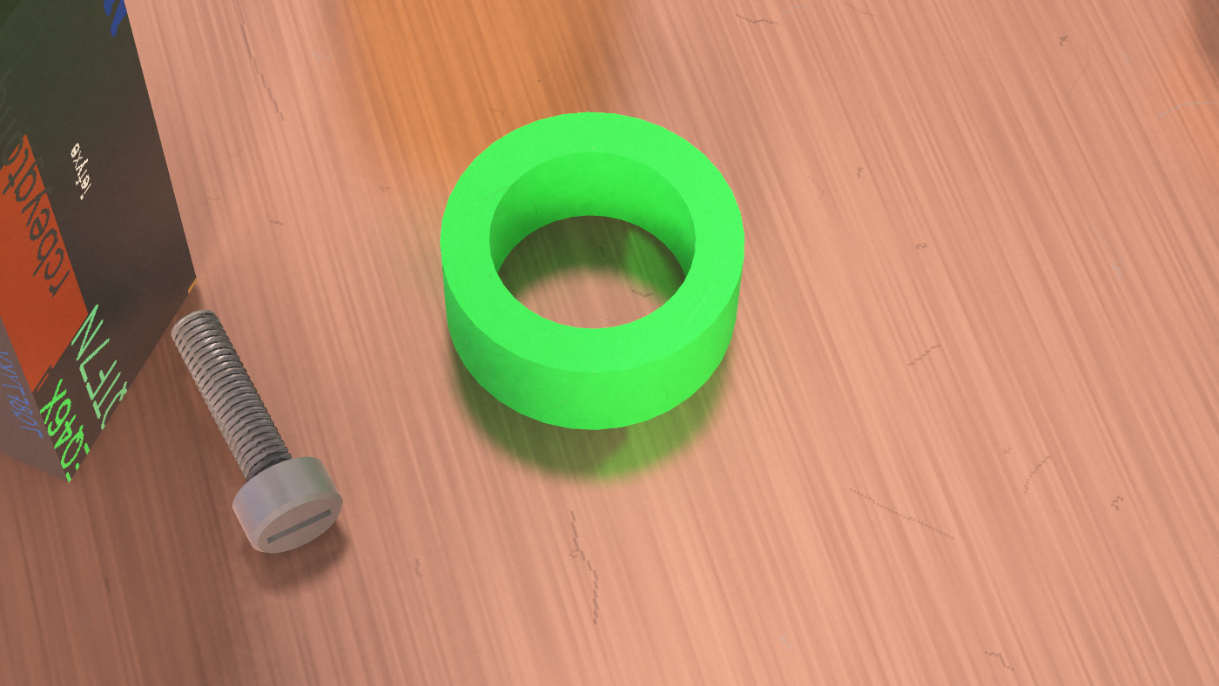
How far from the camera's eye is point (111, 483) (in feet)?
1.239

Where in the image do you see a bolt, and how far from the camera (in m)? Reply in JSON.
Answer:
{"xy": [274, 480], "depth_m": 0.362}

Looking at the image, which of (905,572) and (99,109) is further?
(905,572)

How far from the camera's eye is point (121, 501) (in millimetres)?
376

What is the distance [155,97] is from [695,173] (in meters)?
0.096

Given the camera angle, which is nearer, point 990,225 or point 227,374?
point 227,374

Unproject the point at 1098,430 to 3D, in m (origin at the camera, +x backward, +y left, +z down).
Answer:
(-0.385, -0.077, 0.014)

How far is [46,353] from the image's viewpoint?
350 millimetres

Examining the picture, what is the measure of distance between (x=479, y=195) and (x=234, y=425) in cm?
5.2

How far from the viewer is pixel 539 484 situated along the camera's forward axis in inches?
14.91

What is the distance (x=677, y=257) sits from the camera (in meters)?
0.398

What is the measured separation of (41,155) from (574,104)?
0.114 meters

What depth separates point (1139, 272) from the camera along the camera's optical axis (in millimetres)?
399

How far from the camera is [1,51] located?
302mm

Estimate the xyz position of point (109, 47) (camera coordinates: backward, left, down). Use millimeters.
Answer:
(-330, 68, -40)

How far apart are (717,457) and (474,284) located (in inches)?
1.85

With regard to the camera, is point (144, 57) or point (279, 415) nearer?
point (279, 415)

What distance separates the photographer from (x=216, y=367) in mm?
375
